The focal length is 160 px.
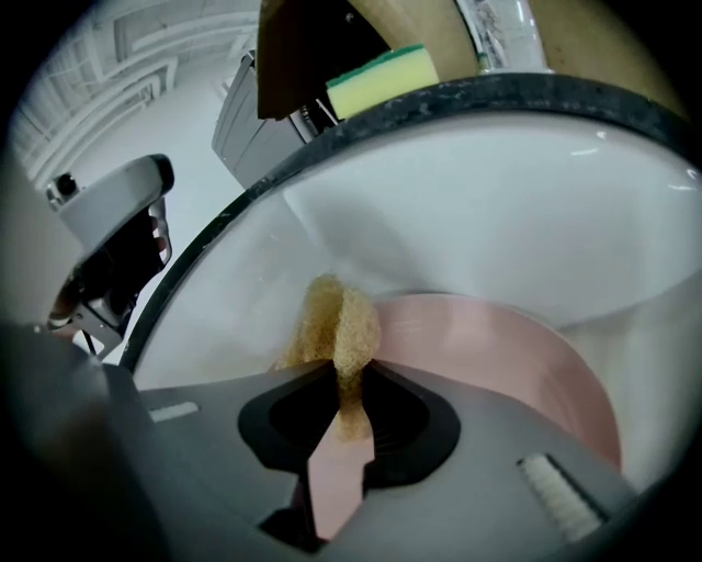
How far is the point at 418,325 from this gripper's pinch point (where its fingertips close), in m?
0.063

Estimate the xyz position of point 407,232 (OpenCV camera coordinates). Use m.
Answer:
(0.038, -0.032, 0.111)

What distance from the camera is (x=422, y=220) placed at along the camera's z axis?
0.321ft

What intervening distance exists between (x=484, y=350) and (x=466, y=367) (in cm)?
1.8

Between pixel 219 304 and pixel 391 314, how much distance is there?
159mm

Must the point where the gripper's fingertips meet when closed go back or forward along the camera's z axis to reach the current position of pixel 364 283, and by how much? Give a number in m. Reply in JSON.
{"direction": "forward", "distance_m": 0.062}

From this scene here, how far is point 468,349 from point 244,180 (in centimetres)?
87.8

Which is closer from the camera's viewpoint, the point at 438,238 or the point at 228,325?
the point at 438,238

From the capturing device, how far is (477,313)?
0.346ft

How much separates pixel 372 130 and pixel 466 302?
129 millimetres

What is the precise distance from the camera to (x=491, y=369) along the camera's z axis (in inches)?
3.54

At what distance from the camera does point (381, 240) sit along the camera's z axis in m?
0.130

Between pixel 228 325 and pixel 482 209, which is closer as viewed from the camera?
pixel 482 209

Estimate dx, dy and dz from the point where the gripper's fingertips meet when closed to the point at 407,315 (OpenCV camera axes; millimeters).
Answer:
(50, -23, 21)

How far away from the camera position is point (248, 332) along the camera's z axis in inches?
5.62

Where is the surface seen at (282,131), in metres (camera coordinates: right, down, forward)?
(-0.178, -0.368, 0.314)

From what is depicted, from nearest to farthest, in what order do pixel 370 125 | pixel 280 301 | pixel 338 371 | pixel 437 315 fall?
pixel 370 125, pixel 338 371, pixel 437 315, pixel 280 301

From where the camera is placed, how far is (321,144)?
0.088 meters

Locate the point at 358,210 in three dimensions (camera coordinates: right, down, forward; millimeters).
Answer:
(4, -53, 123)

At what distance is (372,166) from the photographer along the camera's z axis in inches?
3.57

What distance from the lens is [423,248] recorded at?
111 mm

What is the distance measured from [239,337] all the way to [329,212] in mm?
148

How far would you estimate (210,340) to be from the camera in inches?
4.89

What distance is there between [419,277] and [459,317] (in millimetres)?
45

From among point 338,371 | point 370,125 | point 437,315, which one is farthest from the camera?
point 437,315

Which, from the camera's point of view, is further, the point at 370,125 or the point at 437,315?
the point at 437,315

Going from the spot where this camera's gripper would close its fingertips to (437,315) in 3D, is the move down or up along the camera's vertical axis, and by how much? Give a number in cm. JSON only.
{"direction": "up", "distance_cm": 2.4}
